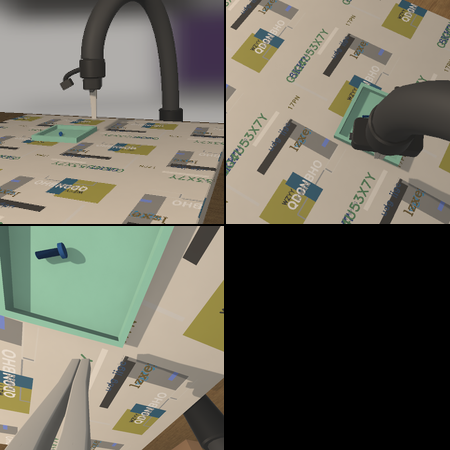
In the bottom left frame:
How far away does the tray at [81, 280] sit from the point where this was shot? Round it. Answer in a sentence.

The picture puts the tray at [81, 280] at a depth of 12 cm.

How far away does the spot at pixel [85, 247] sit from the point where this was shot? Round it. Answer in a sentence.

The picture puts the spot at pixel [85, 247] at a depth of 11 cm.

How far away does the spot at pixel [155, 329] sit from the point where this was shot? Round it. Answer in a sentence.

The picture puts the spot at pixel [155, 329] at a depth of 15 cm.

